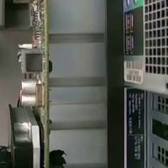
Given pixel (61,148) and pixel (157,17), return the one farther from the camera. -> pixel (61,148)
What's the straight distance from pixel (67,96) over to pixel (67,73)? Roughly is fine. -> 21 millimetres
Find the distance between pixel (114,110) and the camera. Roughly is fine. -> 300 millimetres
